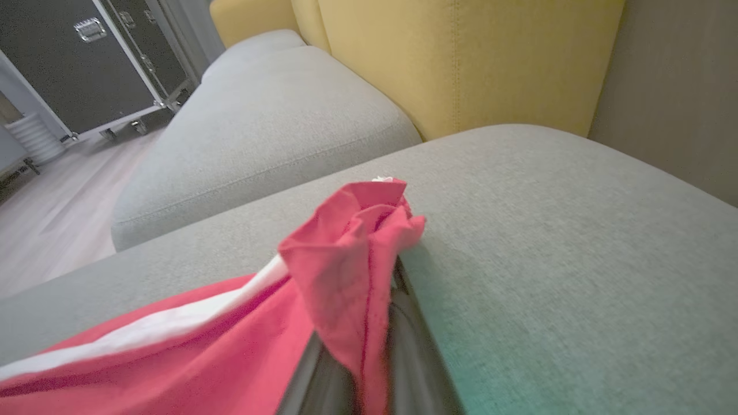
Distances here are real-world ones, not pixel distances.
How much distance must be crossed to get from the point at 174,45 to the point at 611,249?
11.796 feet

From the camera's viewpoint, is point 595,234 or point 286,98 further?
point 286,98

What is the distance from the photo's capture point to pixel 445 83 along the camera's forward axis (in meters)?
0.425

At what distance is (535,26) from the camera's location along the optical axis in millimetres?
368

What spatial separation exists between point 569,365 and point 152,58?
2.910 meters

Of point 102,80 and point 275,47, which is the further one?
point 102,80

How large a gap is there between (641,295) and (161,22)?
3639 millimetres

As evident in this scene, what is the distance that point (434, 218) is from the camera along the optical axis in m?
0.220

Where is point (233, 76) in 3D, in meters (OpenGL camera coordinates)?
(-0.447, 0.507, -0.925)

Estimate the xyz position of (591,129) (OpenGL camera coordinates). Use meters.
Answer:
(0.425, 0.193, -0.529)

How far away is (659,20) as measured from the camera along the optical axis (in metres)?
0.375

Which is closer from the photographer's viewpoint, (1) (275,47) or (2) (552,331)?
(2) (552,331)

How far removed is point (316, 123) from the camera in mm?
492

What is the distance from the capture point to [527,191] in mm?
228

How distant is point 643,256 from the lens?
6.40 inches

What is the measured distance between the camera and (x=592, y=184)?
8.77 inches

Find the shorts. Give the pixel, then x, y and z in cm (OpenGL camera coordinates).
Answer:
(230, 346), at (-6.0, -5.0, -12.1)

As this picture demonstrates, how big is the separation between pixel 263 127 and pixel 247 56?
3.806 feet
